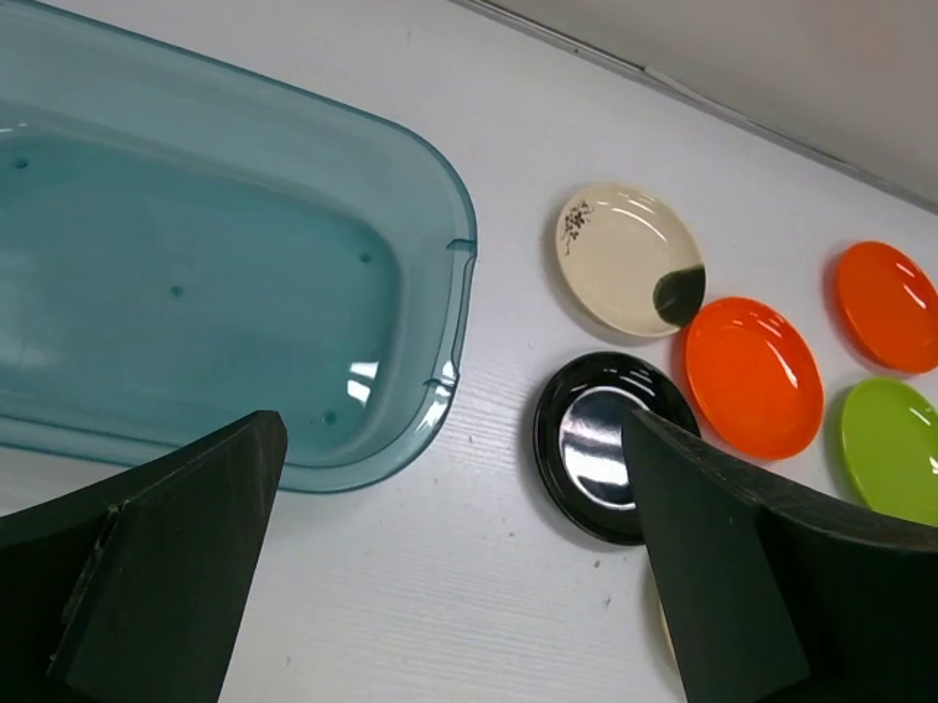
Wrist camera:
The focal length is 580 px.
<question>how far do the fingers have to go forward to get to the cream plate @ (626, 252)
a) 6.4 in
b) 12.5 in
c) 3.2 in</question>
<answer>b</answer>
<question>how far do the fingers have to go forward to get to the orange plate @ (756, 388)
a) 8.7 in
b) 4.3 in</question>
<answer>a</answer>
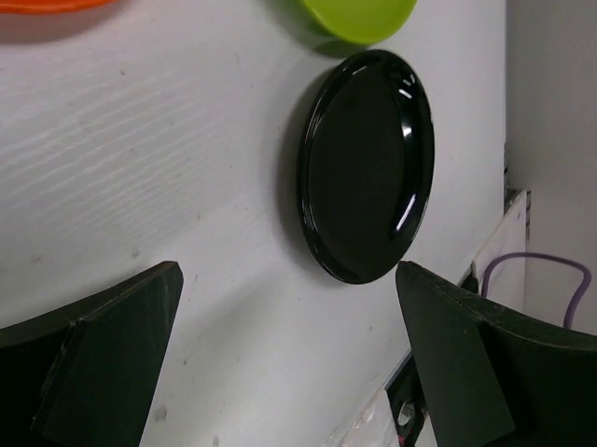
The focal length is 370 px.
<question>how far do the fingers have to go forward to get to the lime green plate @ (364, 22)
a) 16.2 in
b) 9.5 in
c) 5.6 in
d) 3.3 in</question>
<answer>c</answer>
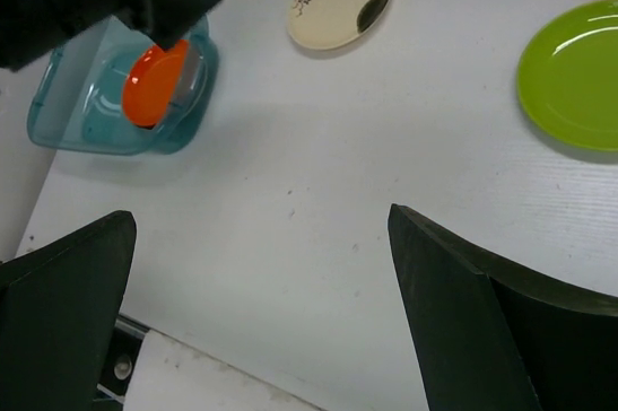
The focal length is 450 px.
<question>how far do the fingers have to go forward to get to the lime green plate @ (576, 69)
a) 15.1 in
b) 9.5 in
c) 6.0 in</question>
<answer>b</answer>
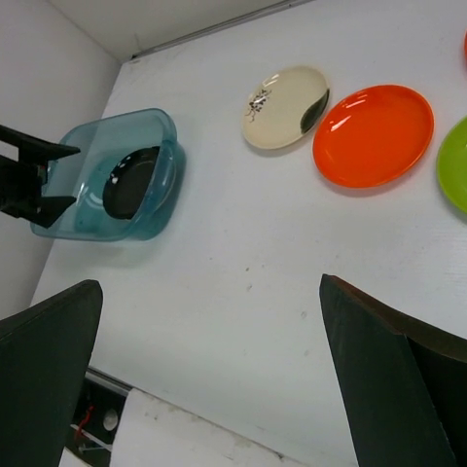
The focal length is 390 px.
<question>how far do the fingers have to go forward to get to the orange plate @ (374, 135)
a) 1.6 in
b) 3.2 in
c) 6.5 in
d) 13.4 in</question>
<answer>d</answer>
